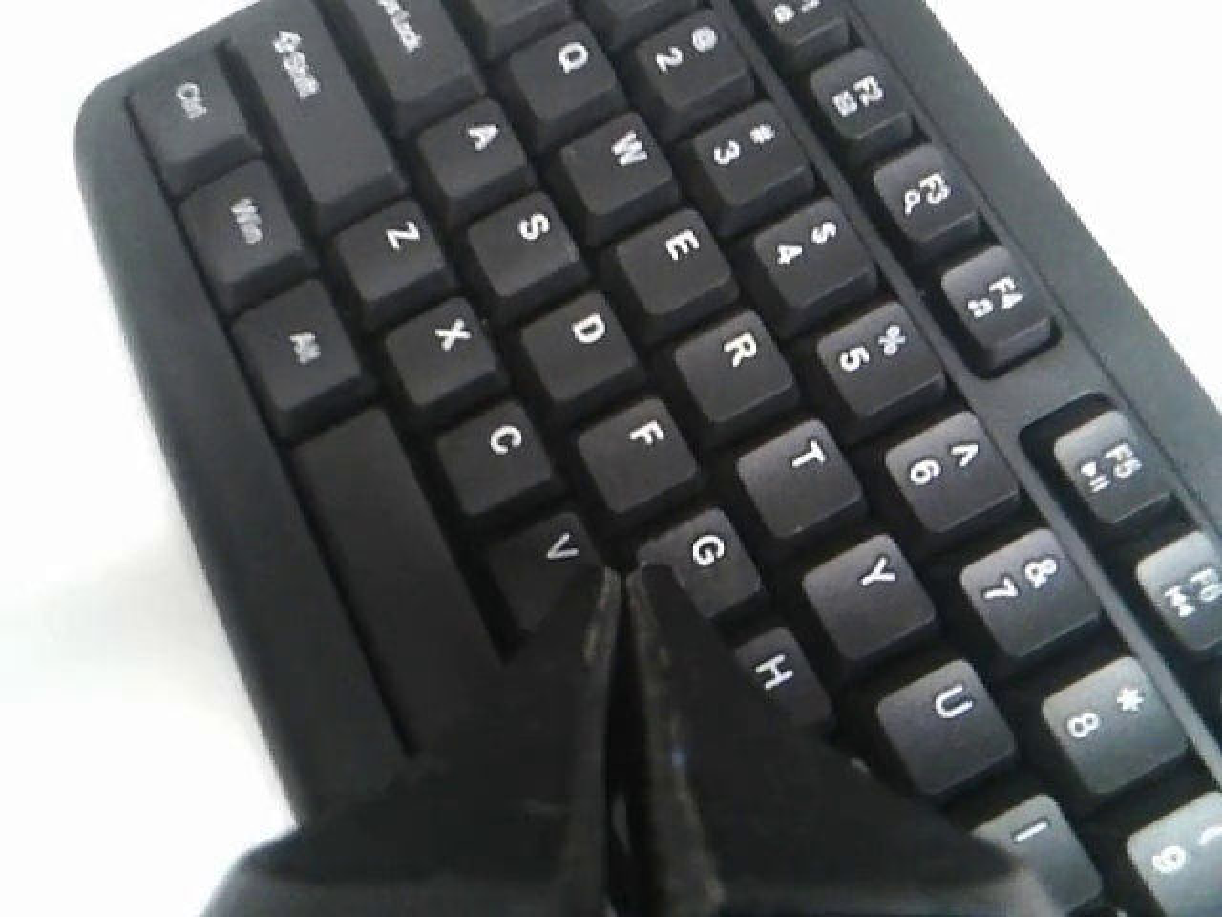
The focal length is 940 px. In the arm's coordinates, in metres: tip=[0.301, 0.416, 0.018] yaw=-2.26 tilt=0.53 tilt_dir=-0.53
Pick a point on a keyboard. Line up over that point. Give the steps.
Keyboard: pixel (510, 295)
Going straight down, the gripper lands at: (625, 675)
Error right in the image: about -0.019 m
Error up in the image: about 0.056 m
Image right, in the arm's axes = (cos(yaw), sin(yaw)) = (cos(-2.26), sin(-2.26)) = (-0.636, -0.772)
Image up, in the arm's axes = (-sin(yaw), cos(yaw)) = (0.772, -0.636)
Move = error right * image right + error up * image up = -0.019 * (-0.636, -0.772) + 0.056 * (0.772, -0.636) = (0.055, -0.021) m
New position = tip + move = (0.301, 0.416) + (0.055, -0.021) = (0.356, 0.395) m
Length of the move = sqrt(0.055^2 + (-0.021)^2) = 0.059 m
Lined up before moving (within 0.02 m)? 0.059 >= 0.02, so no
